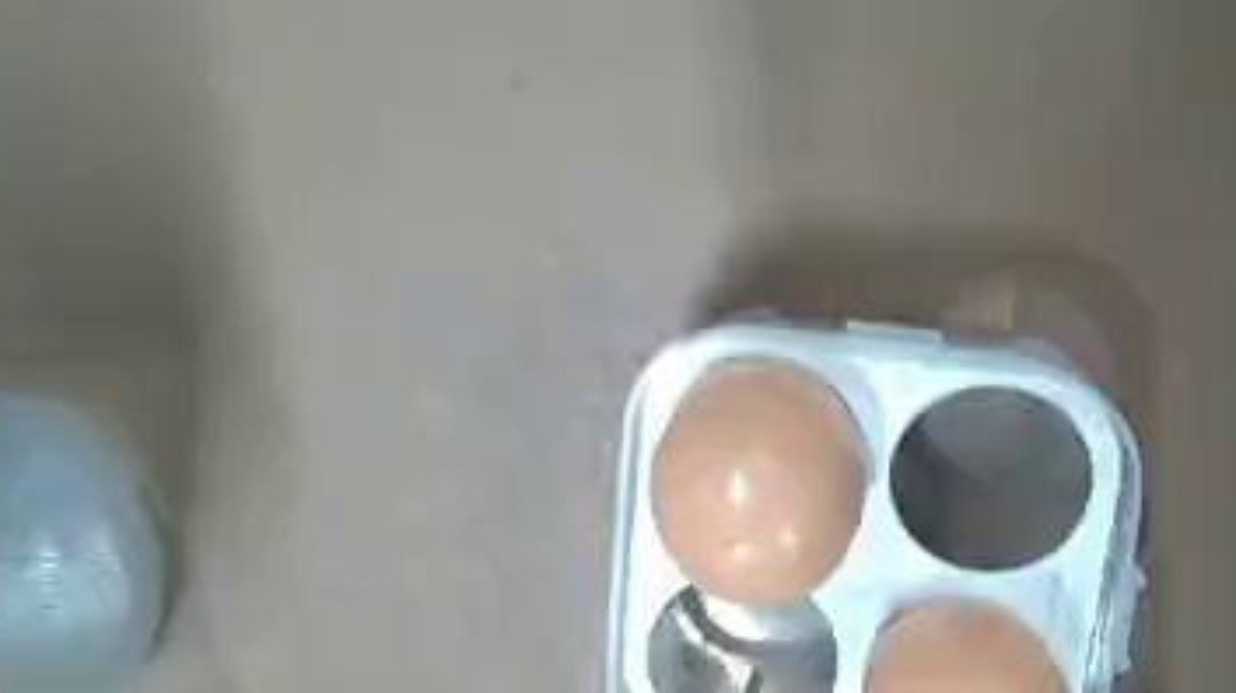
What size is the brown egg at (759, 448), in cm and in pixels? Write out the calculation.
Physical size ≈ 4.6 cm
Edges: (759, 362), (759, 603)
Size in pixels = 603 − 362 = 241 px
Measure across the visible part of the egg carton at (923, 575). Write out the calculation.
Physical size ≈ 10.9 cm
Edges: (613, 551), (1140, 592)
Size in pixels = √((1140 − 613)² + (592 − 551)²) = 529 px
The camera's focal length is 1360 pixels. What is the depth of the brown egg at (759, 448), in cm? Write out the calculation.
Depth = focal length × physical size / size in pixels = 1360 × 4.6 / 241 = 26.0 cm
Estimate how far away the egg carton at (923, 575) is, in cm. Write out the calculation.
Depth = focal length × physical size / size in pixels = 1360 × 10.9 / 529 = 28.0 cm
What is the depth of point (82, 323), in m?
0.31
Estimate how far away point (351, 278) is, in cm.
30.6
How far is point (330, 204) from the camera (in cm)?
30.2
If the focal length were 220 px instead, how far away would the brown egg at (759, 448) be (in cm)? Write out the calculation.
Depth = focal length × physical size / size in pixels = 220 × 4.6 / 241 = 4.2 cm
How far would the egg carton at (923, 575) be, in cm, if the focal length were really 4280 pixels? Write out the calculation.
Depth = focal length × physical size / size in pixels = 4280 × 10.9 / 529 = 88.2 cm
